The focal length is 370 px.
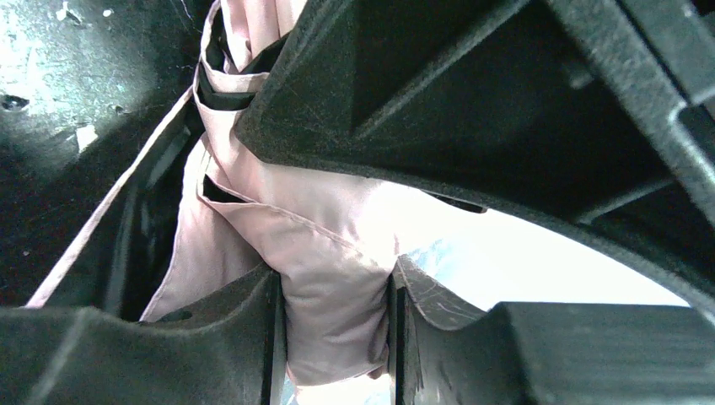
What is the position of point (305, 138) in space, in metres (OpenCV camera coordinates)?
(-0.013, -0.017, 0.091)

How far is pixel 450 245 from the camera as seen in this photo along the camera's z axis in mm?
371

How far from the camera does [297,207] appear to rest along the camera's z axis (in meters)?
0.104

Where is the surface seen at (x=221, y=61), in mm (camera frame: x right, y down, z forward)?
(-38, -40, 101)

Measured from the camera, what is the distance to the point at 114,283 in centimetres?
9.4

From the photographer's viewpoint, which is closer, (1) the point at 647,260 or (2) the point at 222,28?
(1) the point at 647,260

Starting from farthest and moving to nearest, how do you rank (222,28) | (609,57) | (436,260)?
(436,260) > (222,28) > (609,57)

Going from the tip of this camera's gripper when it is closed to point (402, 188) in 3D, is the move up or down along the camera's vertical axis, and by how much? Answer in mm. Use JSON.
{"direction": "up", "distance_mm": 23}

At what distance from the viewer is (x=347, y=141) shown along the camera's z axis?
86 millimetres

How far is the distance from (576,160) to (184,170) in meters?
0.096

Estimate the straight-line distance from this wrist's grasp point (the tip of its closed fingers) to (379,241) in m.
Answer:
0.042

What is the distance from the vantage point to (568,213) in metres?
0.069

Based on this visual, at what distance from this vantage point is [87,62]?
0.261 ft

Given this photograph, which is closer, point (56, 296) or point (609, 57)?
point (609, 57)

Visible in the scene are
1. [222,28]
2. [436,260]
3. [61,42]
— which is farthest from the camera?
[436,260]

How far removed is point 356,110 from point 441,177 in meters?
0.024

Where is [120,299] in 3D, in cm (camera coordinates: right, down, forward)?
(-6.3, 2.5, 9.6)

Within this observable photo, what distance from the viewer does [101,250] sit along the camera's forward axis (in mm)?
90

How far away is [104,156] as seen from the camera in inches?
3.43

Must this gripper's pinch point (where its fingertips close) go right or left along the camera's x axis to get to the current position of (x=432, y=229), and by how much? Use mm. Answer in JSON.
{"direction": "right", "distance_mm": 33}

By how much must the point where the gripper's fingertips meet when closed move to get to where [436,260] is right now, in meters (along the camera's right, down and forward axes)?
(0.081, 0.033, 0.194)

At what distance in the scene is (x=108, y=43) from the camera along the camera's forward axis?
0.082 m

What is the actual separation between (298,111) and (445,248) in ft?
0.972

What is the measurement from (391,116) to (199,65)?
5.7cm

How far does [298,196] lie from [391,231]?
0.031m

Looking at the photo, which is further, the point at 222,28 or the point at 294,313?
the point at 222,28

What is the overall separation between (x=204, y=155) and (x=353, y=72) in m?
0.054
